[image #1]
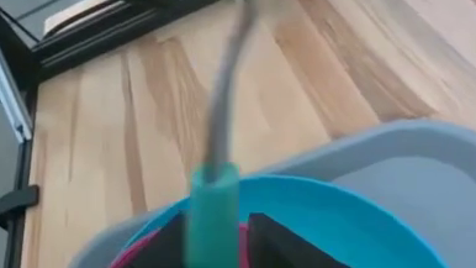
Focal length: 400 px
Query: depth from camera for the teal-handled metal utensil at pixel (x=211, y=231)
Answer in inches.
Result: Around 3.1 inches.
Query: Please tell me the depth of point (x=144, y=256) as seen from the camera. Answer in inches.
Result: Roughly 2.9 inches.
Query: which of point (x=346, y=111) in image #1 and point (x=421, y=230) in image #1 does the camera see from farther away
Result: I think point (x=346, y=111) in image #1.
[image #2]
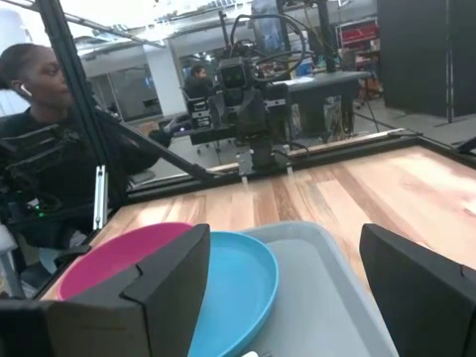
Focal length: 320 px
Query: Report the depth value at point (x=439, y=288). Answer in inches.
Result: It's roughly 2.6 inches from the lens.
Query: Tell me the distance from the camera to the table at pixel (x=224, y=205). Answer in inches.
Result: Maybe 25.9 inches.
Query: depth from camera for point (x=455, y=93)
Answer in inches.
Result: It's 150.2 inches away.
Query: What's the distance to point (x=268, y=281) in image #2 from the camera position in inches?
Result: I'd estimate 14.3 inches.
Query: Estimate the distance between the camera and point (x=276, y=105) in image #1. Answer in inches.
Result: About 16.0 inches.
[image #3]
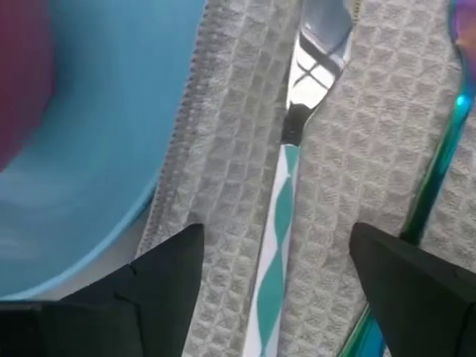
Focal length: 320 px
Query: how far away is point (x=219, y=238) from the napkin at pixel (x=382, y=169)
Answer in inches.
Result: Approximately 2.3 inches.
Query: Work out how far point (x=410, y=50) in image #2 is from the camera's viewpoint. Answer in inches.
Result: Approximately 161.5 inches.
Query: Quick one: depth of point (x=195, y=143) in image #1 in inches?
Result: About 15.8 inches from the camera.
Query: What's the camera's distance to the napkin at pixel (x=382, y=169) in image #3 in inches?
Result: The napkin at pixel (x=382, y=169) in image #3 sits about 3.9 inches away.
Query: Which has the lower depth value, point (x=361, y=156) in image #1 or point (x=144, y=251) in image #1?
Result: The nearer one is point (x=144, y=251) in image #1.
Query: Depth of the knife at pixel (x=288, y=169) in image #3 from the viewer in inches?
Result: The depth is 4.2 inches.
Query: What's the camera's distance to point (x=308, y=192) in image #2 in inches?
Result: About 24.3 inches.
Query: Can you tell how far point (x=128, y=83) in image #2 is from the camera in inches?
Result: The camera is 173.8 inches from point (x=128, y=83) in image #2.
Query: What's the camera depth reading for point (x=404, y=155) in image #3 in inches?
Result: Around 3.8 inches.
